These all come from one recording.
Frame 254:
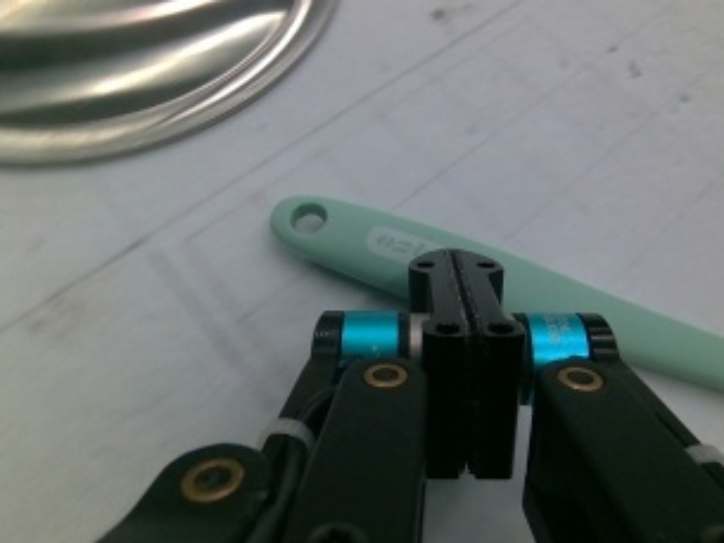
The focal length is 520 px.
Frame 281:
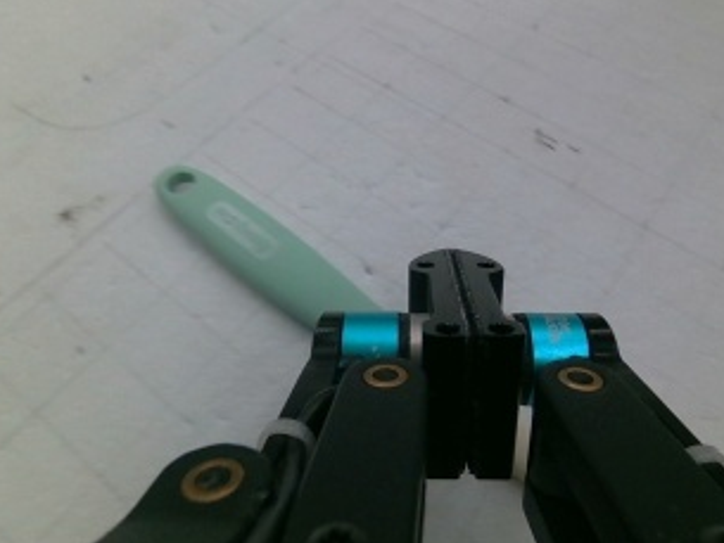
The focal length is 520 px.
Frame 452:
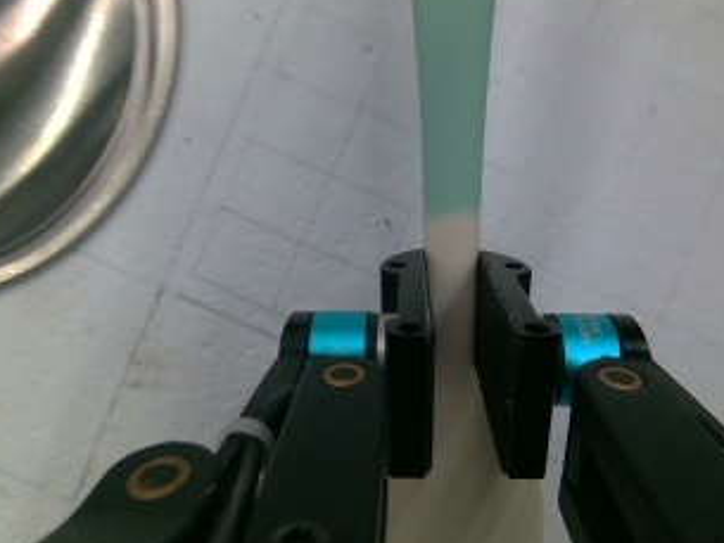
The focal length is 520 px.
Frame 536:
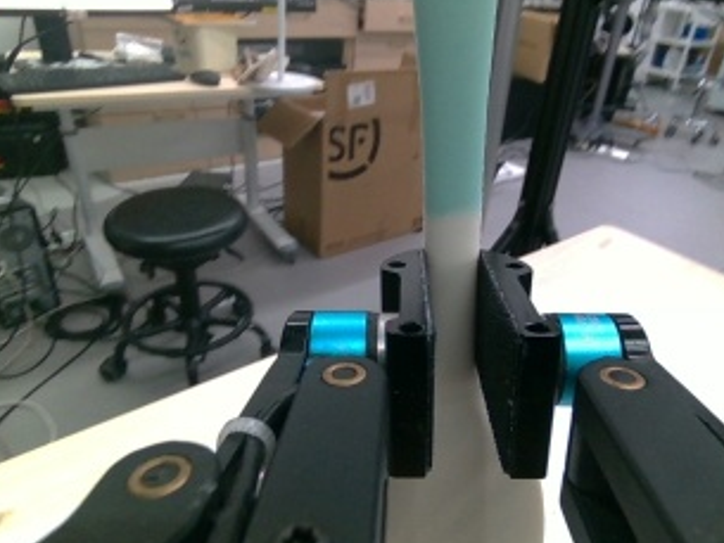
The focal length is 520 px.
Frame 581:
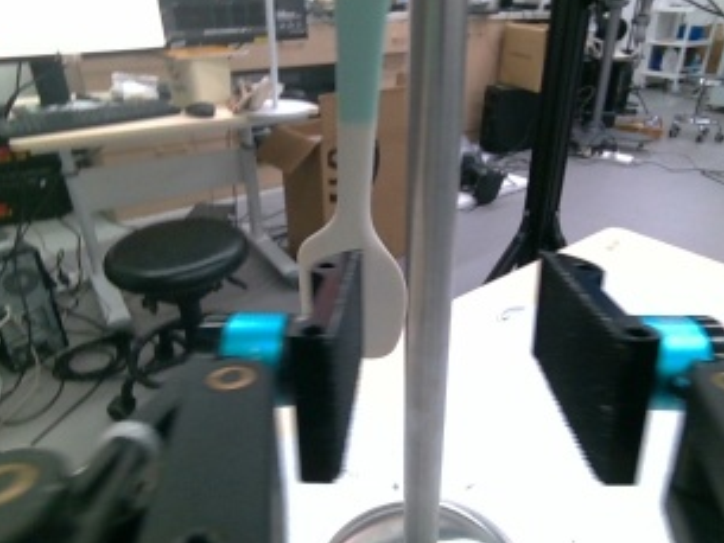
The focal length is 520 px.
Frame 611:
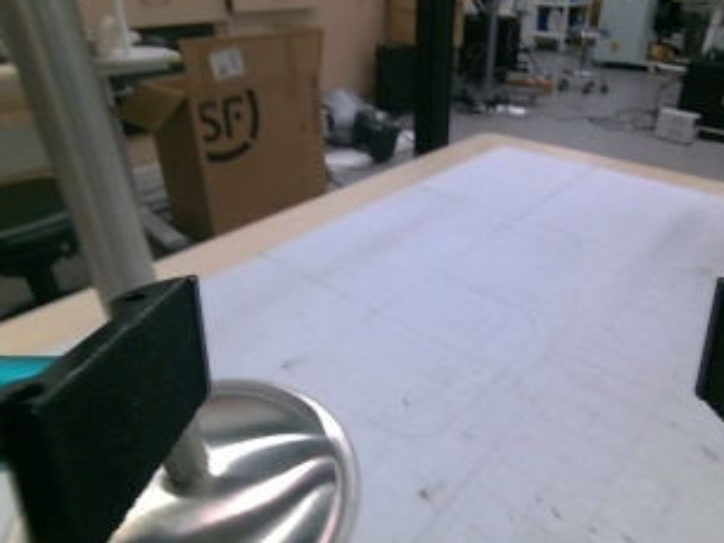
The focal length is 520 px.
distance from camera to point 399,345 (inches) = 13.0
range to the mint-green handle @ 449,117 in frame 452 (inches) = 3.7
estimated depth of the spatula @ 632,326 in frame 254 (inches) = 4.1
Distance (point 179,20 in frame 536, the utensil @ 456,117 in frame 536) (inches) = 66.9
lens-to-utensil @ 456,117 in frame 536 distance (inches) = 3.5
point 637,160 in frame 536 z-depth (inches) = 124.8
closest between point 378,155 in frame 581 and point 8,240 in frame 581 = point 8,240 in frame 581
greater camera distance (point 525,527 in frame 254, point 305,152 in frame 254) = point 305,152 in frame 254
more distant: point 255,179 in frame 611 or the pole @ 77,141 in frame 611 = point 255,179 in frame 611
